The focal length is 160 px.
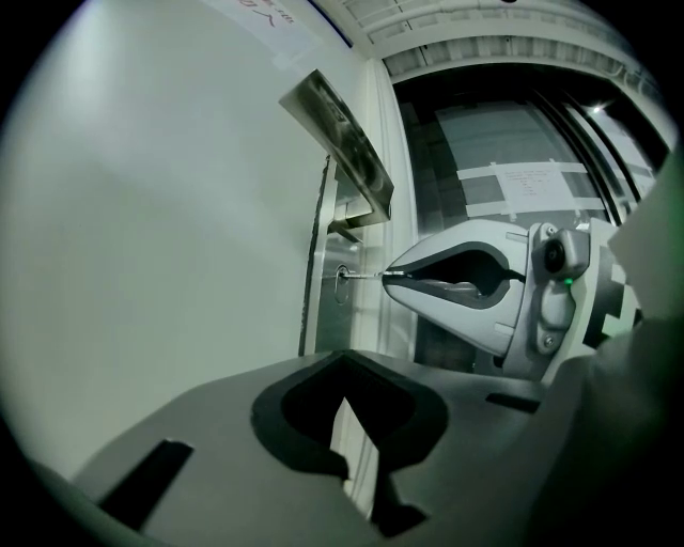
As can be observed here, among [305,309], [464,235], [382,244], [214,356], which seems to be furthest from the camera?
[382,244]

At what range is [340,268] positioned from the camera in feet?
0.505

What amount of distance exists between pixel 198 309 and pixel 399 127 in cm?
52.2

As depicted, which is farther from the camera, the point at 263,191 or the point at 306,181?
the point at 306,181

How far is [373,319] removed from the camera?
0.183 m

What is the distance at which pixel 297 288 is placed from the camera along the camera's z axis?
128mm

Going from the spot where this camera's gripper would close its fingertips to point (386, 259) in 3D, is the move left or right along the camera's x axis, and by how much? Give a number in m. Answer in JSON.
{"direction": "right", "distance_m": 0.050}

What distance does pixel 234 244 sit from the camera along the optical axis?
3.45 inches

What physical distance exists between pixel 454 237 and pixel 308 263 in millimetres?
120

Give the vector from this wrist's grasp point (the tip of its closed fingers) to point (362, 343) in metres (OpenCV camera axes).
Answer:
(0.016, 0.030, 0.067)

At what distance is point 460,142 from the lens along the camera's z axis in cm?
53.8

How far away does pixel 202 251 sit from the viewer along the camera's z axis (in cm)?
7.2

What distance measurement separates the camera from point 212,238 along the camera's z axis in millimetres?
76

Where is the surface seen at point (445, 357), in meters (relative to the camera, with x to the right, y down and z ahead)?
(0.322, 0.268, 0.418)

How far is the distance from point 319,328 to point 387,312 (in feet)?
0.334

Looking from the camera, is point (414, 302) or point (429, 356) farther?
point (429, 356)

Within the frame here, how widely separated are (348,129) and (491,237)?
11.6 cm

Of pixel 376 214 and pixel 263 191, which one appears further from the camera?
pixel 376 214

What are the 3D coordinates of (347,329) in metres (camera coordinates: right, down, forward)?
(0.006, 0.060, 0.162)

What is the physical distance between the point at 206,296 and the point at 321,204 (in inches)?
4.90

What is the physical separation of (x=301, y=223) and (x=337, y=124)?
3.23 inches

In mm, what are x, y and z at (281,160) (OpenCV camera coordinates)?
(-50, -93, 114)

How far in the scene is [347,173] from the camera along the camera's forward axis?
0.324ft

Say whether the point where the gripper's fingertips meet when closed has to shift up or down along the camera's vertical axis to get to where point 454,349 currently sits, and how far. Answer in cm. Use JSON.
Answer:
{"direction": "down", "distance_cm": 19.6}

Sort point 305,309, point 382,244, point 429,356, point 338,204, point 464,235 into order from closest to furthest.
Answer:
point 464,235
point 305,309
point 338,204
point 382,244
point 429,356

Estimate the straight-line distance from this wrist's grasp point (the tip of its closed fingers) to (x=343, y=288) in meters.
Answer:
0.060

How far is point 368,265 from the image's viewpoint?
19.3 centimetres
